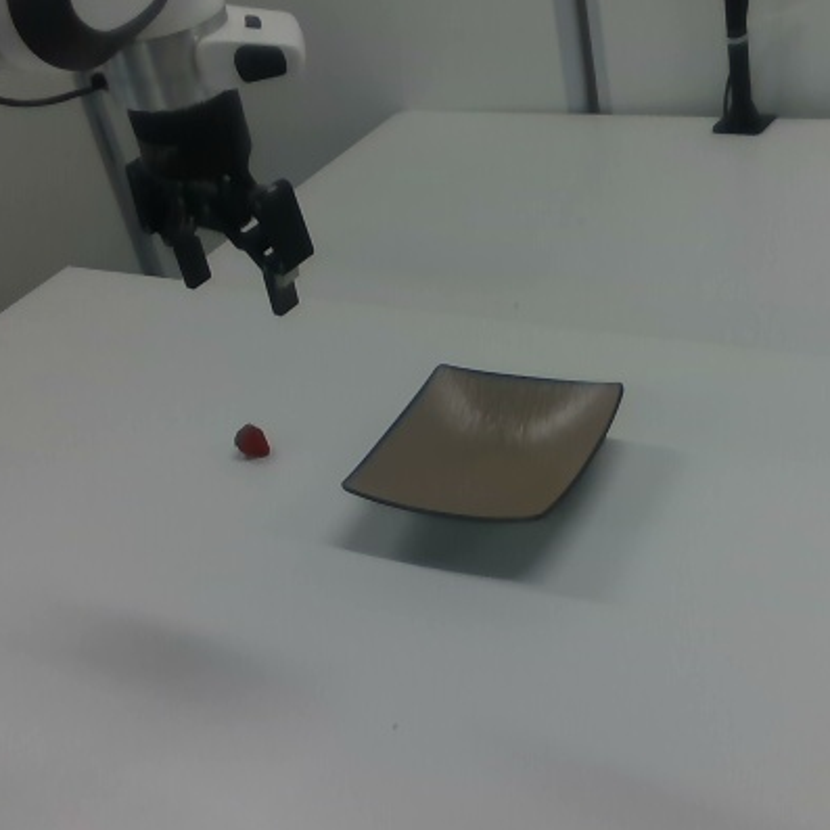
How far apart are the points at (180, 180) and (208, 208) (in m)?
0.032
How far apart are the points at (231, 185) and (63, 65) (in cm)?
16.8
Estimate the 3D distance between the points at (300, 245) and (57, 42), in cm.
23.3
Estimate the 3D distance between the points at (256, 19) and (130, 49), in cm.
9.1
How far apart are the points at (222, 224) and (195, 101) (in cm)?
9.2
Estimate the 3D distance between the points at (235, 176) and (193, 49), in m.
0.096
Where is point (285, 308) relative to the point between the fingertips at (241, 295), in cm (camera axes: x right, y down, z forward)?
3.8, 1.2, -3.5
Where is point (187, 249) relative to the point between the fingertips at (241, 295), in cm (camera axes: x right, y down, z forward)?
-4.2, -3.5, 0.2
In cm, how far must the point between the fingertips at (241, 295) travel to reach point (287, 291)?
6.0
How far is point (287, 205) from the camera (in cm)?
87.2
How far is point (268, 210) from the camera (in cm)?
85.9
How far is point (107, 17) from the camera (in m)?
0.719
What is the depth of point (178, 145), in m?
0.842
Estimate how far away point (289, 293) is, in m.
0.916
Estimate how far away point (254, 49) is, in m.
0.819
